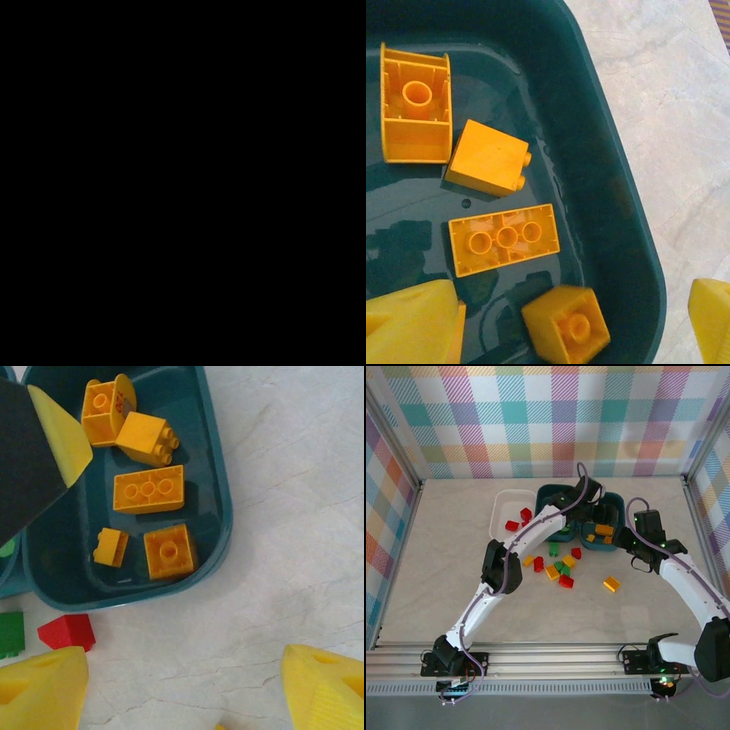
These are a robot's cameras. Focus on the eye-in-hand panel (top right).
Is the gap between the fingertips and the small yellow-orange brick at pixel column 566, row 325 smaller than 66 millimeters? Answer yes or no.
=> no
